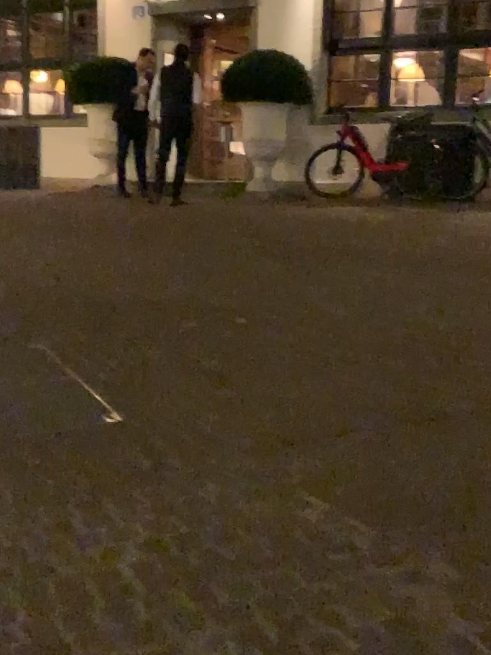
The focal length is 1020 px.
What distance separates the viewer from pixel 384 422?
398 centimetres

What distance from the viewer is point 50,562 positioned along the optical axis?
284 centimetres

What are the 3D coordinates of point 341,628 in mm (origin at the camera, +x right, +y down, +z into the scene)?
(236, 737, 2502)

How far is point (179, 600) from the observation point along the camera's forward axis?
2632 millimetres

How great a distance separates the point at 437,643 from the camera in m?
2.44

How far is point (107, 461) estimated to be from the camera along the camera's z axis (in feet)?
11.7

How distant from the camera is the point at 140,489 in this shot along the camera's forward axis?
3330mm

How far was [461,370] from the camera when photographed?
4640 millimetres

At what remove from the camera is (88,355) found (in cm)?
489

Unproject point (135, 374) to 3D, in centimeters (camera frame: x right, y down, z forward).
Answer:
(-49, 21, 459)

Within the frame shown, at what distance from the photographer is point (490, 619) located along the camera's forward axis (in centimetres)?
255
